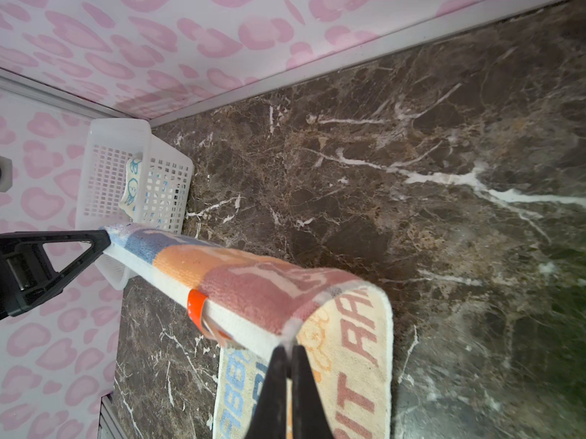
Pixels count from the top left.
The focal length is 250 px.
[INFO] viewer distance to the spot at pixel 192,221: 466 mm
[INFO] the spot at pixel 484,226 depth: 206 mm
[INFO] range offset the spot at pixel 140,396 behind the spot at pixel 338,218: 264 mm
